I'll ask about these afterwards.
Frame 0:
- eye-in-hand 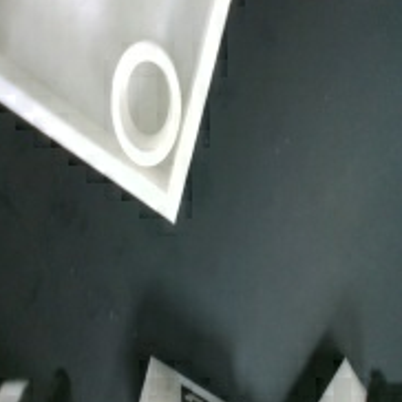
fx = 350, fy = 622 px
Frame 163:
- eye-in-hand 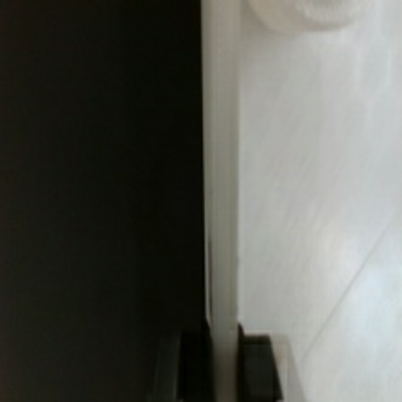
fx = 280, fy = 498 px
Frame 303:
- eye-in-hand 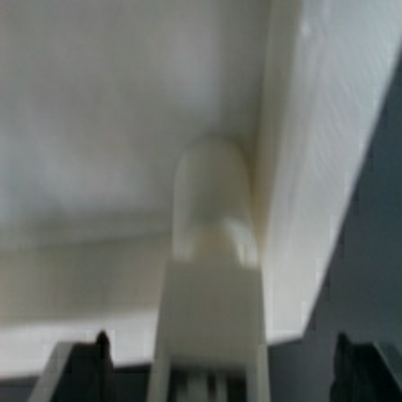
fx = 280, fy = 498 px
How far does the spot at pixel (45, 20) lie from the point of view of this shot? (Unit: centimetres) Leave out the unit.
8.9

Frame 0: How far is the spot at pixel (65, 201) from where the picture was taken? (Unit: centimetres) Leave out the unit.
19.5

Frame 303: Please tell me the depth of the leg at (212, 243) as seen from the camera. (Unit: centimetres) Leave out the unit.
10.0

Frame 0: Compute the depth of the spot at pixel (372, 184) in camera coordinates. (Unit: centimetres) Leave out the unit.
21.2

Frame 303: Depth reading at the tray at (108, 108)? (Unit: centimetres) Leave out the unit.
10.5

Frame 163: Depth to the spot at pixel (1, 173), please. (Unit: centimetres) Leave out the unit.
10.2

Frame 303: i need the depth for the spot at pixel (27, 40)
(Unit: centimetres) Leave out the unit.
9.1

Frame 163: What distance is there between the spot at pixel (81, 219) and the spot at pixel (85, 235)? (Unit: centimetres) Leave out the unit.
0.4

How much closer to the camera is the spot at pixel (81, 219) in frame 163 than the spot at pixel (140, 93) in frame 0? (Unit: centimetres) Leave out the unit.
7.8

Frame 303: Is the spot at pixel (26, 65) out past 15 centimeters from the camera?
No.

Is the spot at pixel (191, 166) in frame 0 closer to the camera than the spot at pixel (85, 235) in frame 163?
No.

